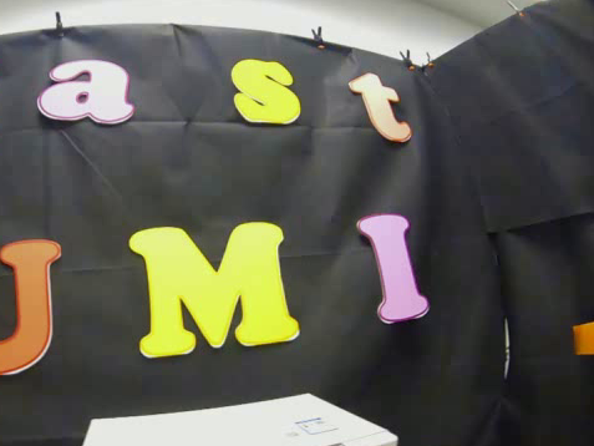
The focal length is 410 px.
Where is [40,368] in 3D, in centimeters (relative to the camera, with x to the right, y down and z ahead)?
(-44.4, 28.6, 54.9)

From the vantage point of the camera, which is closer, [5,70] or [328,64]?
[5,70]

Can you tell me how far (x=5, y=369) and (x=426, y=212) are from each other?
3.495 feet

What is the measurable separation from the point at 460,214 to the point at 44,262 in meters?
1.059

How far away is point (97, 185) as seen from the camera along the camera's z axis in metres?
0.732

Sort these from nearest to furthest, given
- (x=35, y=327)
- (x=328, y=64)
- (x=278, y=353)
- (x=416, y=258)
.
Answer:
(x=35, y=327), (x=278, y=353), (x=416, y=258), (x=328, y=64)

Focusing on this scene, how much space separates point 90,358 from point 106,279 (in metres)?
0.174

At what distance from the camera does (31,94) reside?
2.388ft

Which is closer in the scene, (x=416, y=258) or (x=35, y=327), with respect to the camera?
(x=35, y=327)

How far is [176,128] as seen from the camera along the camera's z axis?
0.860 meters

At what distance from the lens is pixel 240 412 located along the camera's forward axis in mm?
527

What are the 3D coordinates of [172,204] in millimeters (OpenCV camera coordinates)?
(-253, -46, 796)

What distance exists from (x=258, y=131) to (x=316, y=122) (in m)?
0.188

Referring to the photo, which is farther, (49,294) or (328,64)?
(328,64)

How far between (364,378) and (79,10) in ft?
4.256

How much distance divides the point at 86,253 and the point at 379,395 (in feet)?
2.402

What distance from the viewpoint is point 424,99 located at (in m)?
1.280

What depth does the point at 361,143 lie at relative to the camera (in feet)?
3.482

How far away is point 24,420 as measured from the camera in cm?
49.1

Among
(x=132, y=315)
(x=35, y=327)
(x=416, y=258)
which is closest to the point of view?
(x=35, y=327)

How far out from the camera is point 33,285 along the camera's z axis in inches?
23.50

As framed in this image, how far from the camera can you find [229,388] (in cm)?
71.9

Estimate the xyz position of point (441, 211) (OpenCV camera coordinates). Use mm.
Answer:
(411, -57, 1076)
